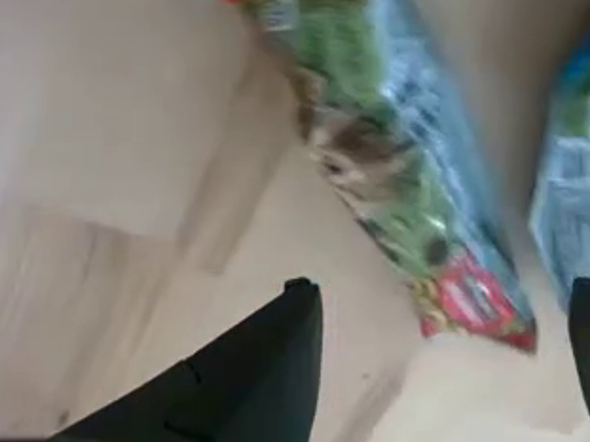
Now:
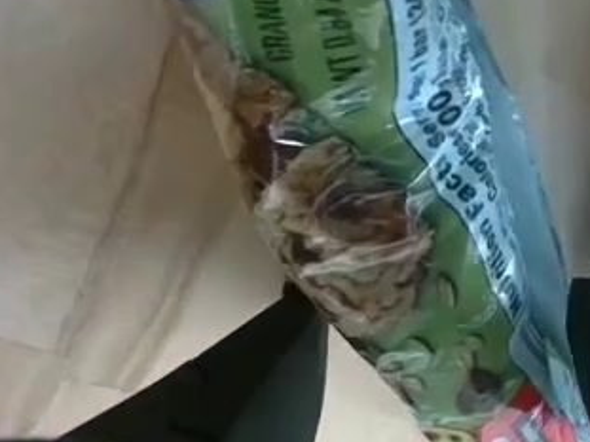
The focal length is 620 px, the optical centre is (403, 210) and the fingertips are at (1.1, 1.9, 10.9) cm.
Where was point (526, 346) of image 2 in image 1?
[467, 230]
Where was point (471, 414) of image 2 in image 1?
[433, 267]
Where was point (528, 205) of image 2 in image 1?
[462, 142]
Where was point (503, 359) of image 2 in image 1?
[452, 233]
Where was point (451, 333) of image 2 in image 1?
[419, 216]
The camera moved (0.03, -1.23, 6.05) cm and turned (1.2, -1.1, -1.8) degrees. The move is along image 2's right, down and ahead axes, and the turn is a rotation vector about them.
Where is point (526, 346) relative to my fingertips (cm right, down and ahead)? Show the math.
Same point in image 1: (467, 230)
Lens distortion: small
Corrected for the turn = (467, 230) rotated by (-1.2, 1.1, 1.8) degrees = (478, 245)
Parallax in y = 245 - 346 = -101 px
Pixels from centre = 245 - 210 = 35 px
Depth = (focal length * move down - pixels from centre * move ahead) / parallax = (620 * (-1.23) - 35 * 6.05) / (-101) = (-762.6 - 211.75) / (-101) = -974.35 / (-101) = 9.6 cm
Right of the camera = (x - centre x) * depth / focal length = (526 - 403) * 9.6 / 620 = 1.9 cm
Down from the camera = (y - centre y) * depth / focal length = (346 - 210) * 9.6 / 620 = 2.1 cm
Offset = (right, down, depth) - fingertips = (1.9, 2.1, 9.6) - (1.1, 1.9, 10.9) = (0.8, 0.2, -1.3) cm
If I closed now, would that point be between the fingertips? yes
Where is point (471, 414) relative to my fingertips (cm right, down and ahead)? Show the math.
Same point in image 1: (433, 267)
Lens distortion: small
Corrected for the turn = (433, 267) rotated by (-1.2, 1.1, 1.8) degrees = (443, 281)
Parallax in y = 281 - 414 = -133 px
Pixels from centre = 281 - 210 = 71 px
Depth = (focal length * move down - pixels from centre * move ahead) / parallax = (620 * (-1.23) - 71 * 6.05) / (-133) = (-762.6 - 429.55) / (-133) = -1192.15 / (-133) = 9.0 cm
Right of the camera = (x - centre x) * depth / focal length = (471 - 403) * 9.0 / 620 = 1.0 cm
Down from the camera = (y - centre y) * depth / focal length = (414 - 210) * 9.0 / 620 = 3.0 cm
Offset = (right, down, depth) - fingertips = (1.0, 3.0, 9.0) - (1.1, 1.9, 10.9) = (-0.1, 1.1, -1.9) cm
If I closed now, would that point be between the fingertips? yes
